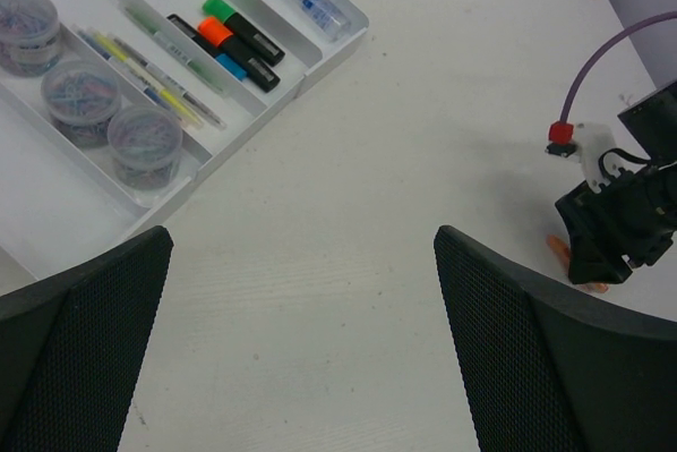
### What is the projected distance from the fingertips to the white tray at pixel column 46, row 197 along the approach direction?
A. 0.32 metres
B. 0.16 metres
B. 0.16 metres

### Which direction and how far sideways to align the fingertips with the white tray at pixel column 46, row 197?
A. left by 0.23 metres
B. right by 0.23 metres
A. left by 0.23 metres

